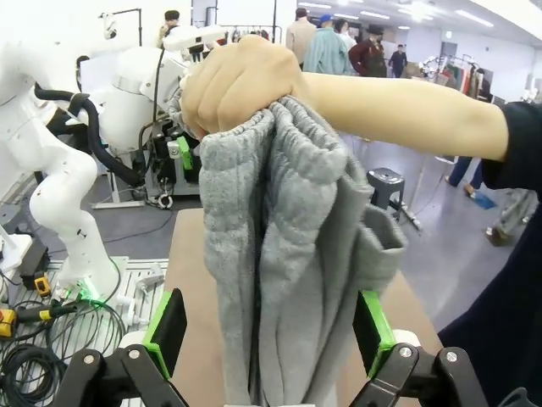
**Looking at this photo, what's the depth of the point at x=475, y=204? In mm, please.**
2828 millimetres

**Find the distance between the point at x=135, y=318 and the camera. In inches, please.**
28.5 inches

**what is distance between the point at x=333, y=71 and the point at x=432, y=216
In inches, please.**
87.4 inches

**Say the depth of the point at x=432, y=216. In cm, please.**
258.8 centimetres

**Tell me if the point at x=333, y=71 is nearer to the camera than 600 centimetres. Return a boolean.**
true

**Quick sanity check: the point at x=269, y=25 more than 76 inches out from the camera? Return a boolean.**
true

